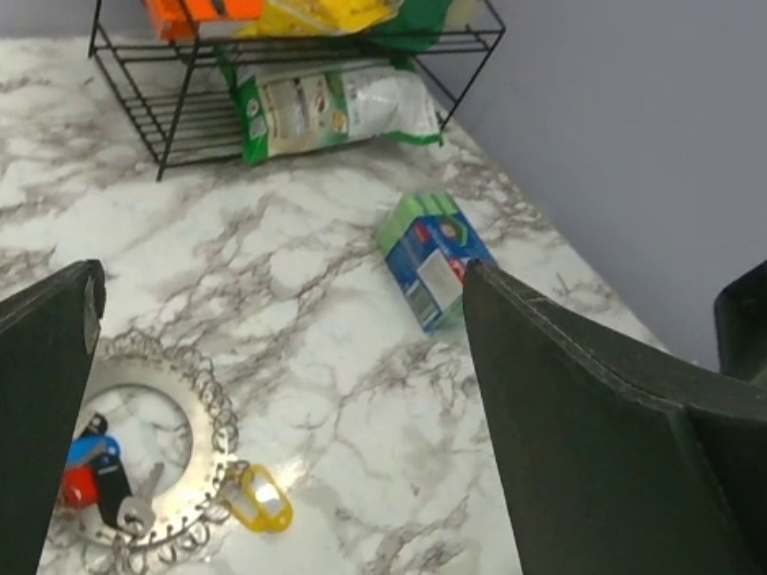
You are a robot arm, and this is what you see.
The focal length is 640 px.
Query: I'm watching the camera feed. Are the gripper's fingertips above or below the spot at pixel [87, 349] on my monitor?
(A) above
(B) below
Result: (A)
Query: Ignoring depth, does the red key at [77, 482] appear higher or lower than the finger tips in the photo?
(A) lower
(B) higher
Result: (A)
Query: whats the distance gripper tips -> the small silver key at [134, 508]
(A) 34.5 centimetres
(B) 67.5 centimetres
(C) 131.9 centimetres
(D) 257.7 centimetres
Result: (A)
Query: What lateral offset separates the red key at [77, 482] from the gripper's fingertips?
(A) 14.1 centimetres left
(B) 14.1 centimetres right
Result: (A)
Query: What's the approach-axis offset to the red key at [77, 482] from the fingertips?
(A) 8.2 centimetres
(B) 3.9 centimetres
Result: (B)
